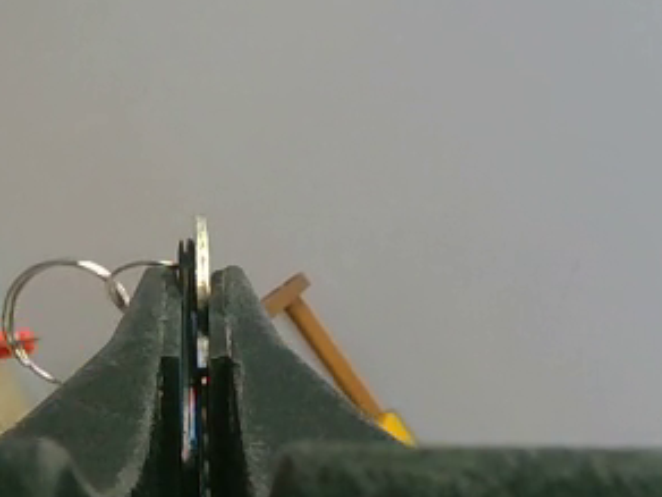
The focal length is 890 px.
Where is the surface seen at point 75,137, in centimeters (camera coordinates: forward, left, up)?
(74.9, 22.1, 9.6)

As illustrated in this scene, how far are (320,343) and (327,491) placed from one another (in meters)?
0.573

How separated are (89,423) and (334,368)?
0.528m

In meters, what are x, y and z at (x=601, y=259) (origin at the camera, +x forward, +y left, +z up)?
(0.666, -0.189, -0.007)

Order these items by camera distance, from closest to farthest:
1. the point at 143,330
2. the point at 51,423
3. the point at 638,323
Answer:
the point at 51,423
the point at 143,330
the point at 638,323

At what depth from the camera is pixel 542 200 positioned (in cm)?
66.8

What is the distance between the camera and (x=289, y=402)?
9.0 cm

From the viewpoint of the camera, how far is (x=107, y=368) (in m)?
0.096

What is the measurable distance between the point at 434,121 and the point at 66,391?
1.987ft

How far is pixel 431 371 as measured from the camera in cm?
71.3

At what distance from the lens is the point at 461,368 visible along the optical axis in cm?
70.7

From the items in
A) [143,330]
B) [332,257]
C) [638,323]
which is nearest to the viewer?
[143,330]

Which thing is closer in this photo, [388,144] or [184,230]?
[388,144]

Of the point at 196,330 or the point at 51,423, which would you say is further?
the point at 196,330

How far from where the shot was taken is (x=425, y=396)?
2.356 feet

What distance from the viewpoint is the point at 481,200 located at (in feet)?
2.228

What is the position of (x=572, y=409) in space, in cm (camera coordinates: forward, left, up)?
(69.1, -17.4, -11.7)

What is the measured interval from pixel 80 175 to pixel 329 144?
0.224 m

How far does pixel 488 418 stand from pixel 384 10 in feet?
1.046

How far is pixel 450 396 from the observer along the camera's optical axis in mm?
713

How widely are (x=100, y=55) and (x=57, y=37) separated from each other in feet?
0.146

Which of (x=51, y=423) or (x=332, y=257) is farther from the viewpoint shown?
(x=332, y=257)

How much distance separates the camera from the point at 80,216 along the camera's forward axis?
761 millimetres
